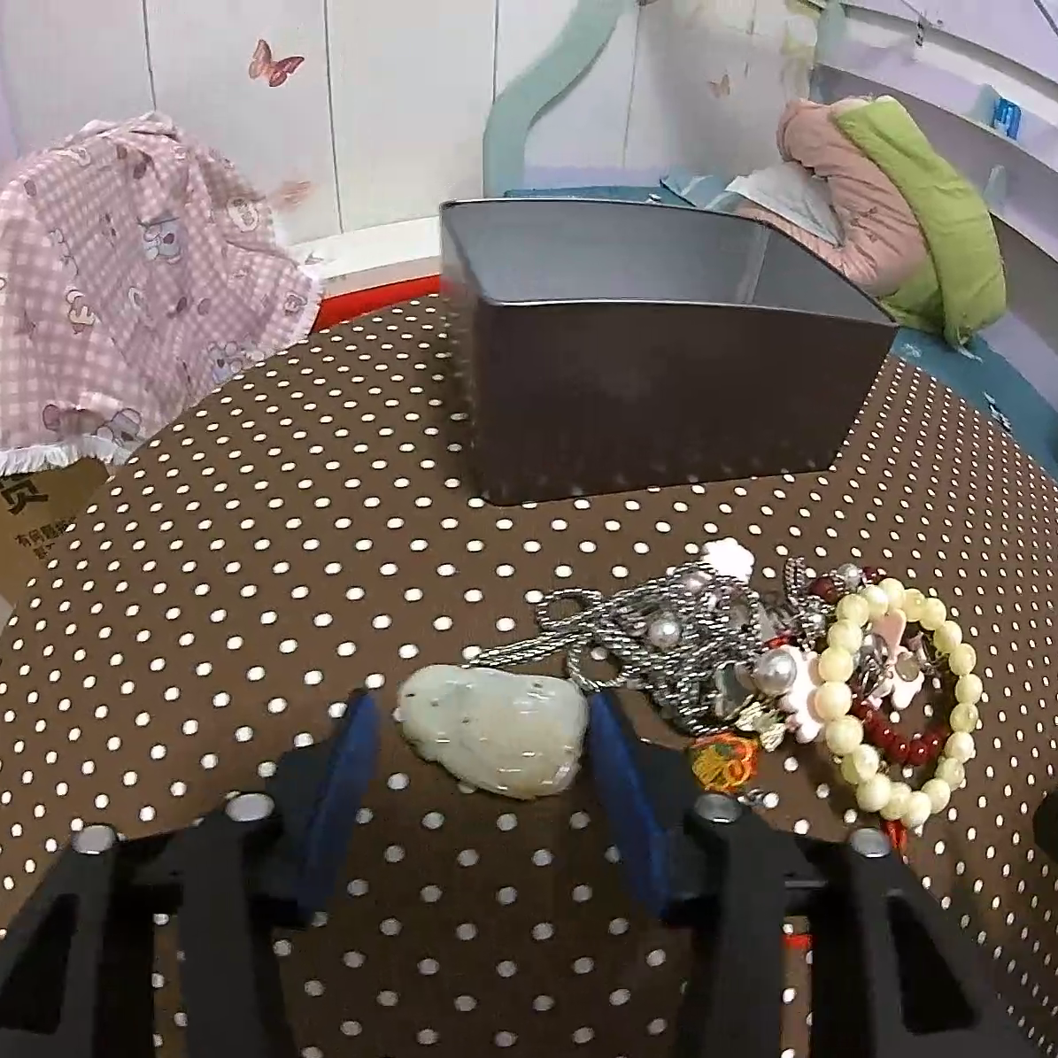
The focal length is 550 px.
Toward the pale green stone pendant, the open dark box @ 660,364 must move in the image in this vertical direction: down.
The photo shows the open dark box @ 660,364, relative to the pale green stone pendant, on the right.
